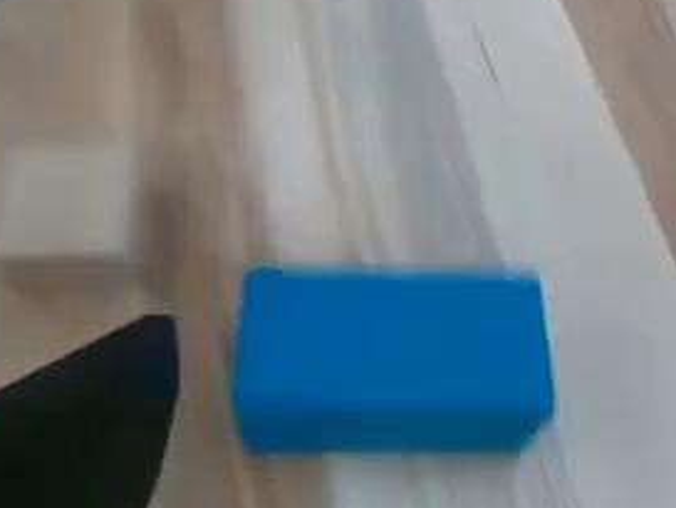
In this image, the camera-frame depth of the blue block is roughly 14.9 cm.
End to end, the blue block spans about 5.9 cm.
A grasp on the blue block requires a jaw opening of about 3.8 cm.
